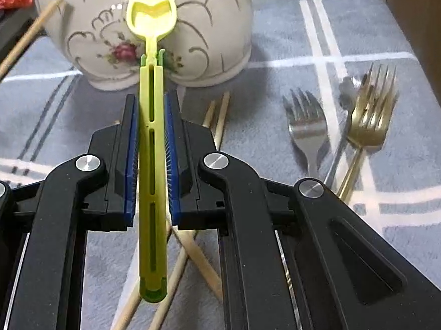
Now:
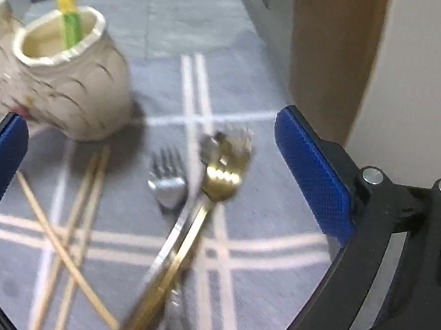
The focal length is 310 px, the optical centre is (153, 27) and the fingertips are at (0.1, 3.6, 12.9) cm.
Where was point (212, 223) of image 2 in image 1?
[359, 174]
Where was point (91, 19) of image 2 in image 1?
out of view
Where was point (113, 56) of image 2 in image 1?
out of view
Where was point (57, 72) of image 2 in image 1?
out of view
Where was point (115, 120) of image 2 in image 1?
[236, 61]
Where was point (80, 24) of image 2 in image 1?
out of view
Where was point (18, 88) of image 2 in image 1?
[126, 20]
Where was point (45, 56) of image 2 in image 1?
out of view
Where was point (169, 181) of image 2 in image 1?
[308, 126]
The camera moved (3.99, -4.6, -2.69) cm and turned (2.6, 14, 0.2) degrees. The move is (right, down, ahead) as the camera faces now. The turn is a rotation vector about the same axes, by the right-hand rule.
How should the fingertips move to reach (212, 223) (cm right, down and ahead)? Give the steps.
In image 1: (359, 174)
Lens distortion: too large to triangulate
Estimated depth ≈ 17.8 cm
Right of the camera ≈ 4.1 cm
Down from the camera ≈ 13.5 cm
Offset = (right, down, depth) - fingertips = (4.1, 13.5, 17.8) - (0.1, 3.6, 12.9) = (4.0, 9.9, 4.9) cm
If I closed now, would that point be between the fingertips? no
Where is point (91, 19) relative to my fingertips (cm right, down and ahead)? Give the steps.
In image 1: out of view, so can't triangulate
Estimated depth ≈ 26.3 cm
Right of the camera ≈ -5.4 cm
Down from the camera ≈ -0.6 cm
Offset = (right, down, depth) - fingertips = (-5.4, -0.6, 26.3) - (0.1, 3.6, 12.9) = (-5.5, -4.2, 13.4) cm
If I closed now, would that point be between the fingertips? no
